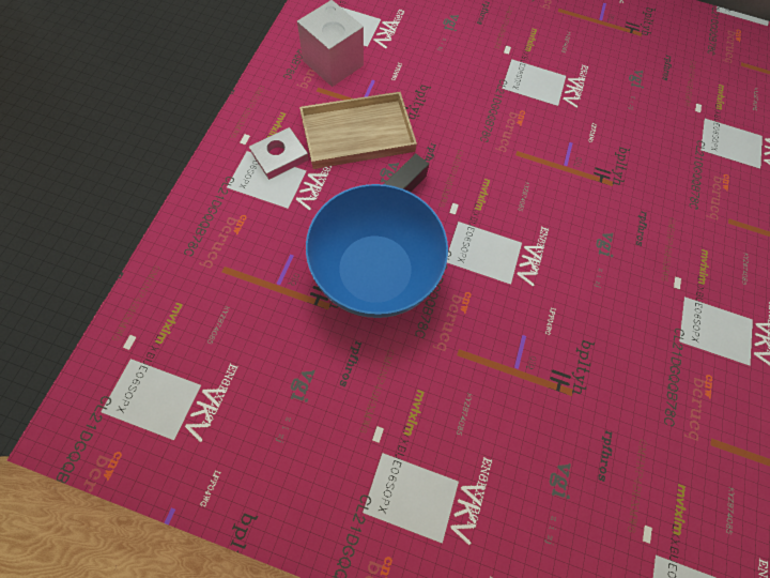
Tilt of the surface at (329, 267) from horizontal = 48 deg
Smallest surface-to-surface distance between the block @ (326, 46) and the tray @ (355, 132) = 4.5 cm
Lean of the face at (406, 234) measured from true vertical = 41 deg
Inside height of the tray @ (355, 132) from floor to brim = 1.5 cm
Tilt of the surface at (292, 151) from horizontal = 0 deg
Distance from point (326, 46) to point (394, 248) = 30.1 cm
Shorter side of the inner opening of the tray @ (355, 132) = 8.9 cm
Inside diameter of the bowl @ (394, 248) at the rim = 15.9 cm
